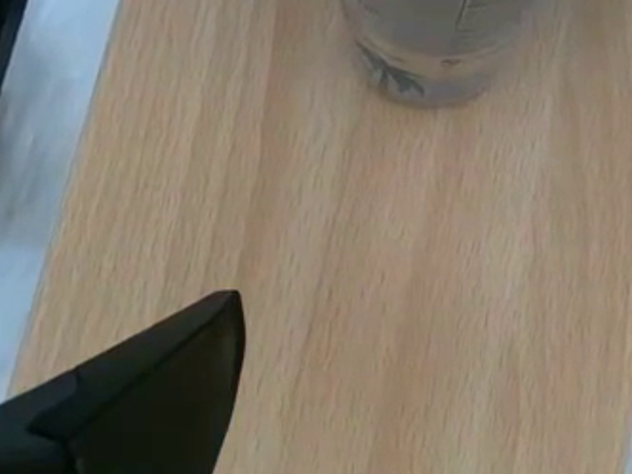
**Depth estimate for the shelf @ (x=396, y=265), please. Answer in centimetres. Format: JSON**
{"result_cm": 19.6}

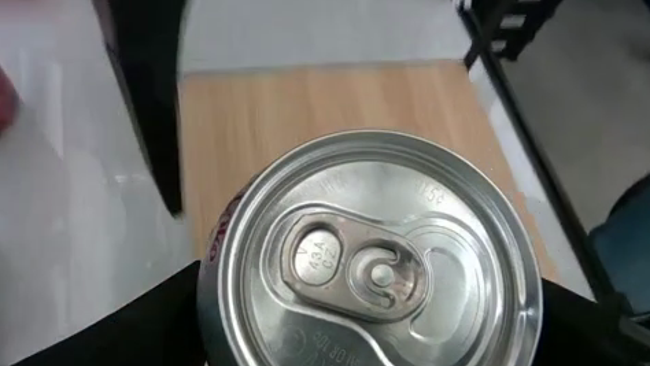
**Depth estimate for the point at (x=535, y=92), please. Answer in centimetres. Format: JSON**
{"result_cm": 152.5}

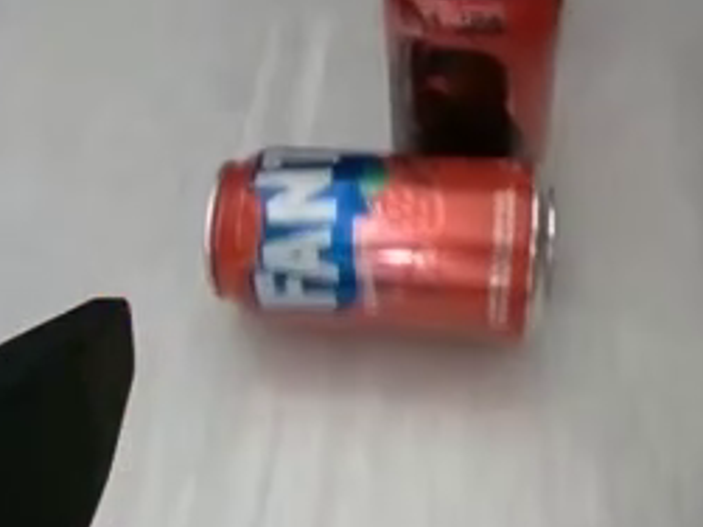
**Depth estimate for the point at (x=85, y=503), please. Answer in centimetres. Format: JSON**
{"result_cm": 9.7}

